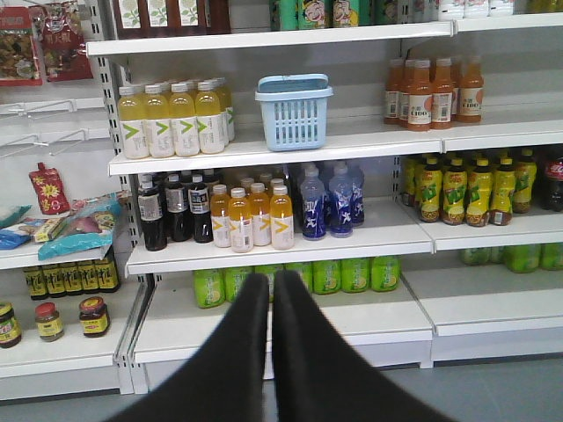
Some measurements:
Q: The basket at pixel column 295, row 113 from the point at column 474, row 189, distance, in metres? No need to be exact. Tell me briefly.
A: Roughly 0.6 m in a straight line.
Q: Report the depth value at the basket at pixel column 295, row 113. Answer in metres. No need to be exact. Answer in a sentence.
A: The depth is 1.1 m.
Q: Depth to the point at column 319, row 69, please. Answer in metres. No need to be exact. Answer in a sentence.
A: The camera is 1.4 m from the point at column 319, row 69.
